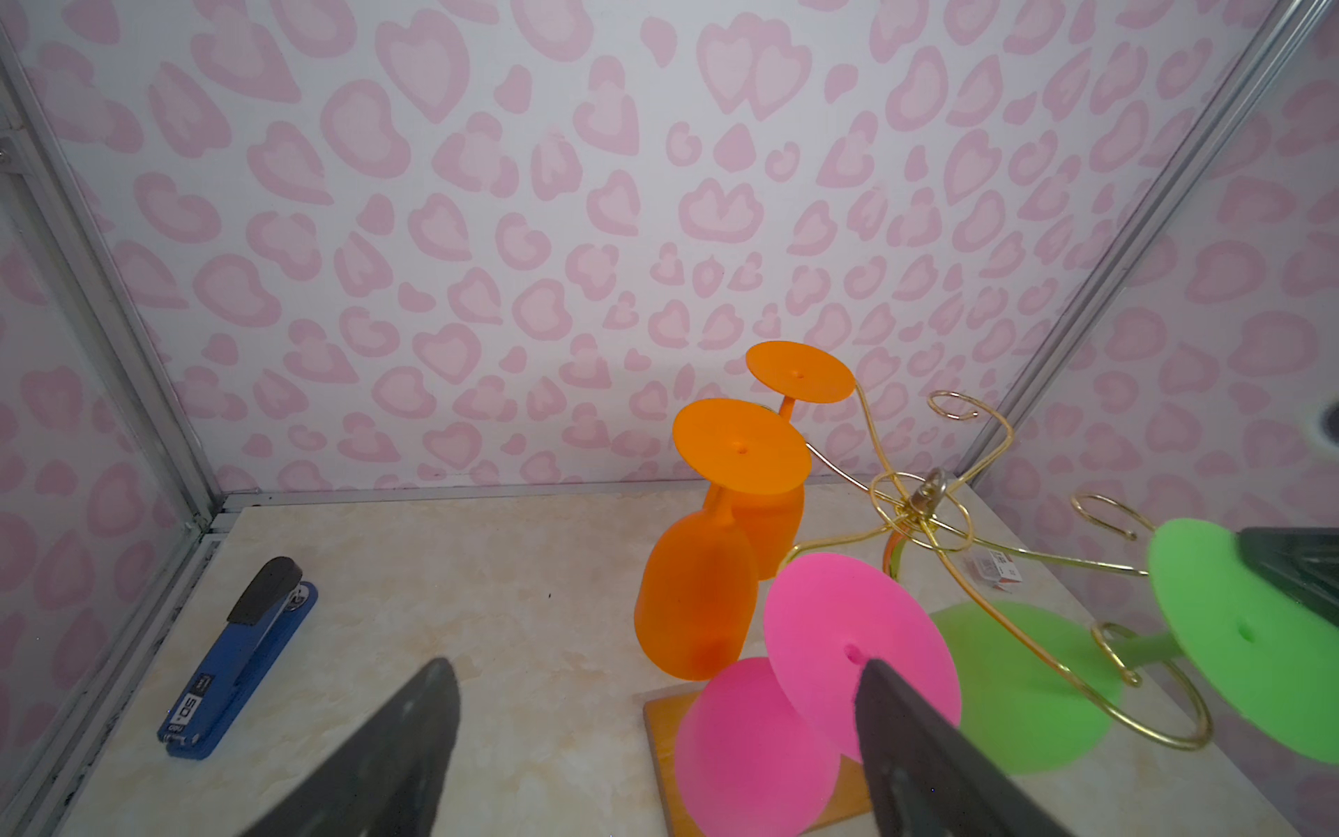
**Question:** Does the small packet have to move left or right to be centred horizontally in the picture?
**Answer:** left

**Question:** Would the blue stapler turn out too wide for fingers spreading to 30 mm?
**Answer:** yes

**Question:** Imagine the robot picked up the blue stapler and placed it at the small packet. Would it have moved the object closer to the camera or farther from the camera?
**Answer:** farther

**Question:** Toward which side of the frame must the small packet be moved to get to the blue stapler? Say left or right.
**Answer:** left

